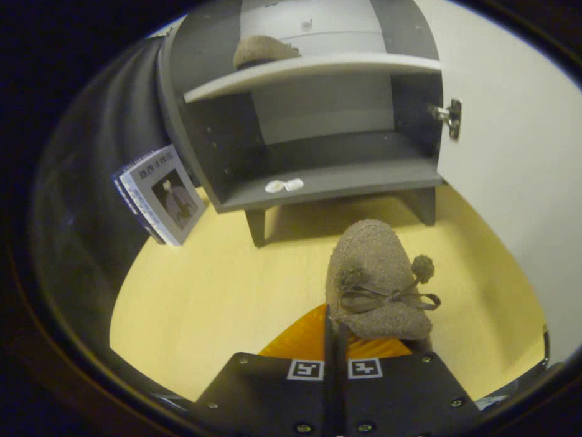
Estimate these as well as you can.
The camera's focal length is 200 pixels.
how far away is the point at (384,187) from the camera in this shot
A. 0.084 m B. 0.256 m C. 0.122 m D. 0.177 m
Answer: B. 0.256 m
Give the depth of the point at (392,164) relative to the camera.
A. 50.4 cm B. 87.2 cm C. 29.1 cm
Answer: C. 29.1 cm
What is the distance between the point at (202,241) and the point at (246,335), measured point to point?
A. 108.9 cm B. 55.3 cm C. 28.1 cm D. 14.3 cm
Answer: C. 28.1 cm
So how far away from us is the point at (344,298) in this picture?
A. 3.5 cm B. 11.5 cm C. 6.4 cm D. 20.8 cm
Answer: B. 11.5 cm
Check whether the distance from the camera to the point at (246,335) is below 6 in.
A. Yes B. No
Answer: B. No
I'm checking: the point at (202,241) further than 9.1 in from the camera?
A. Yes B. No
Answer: A. Yes
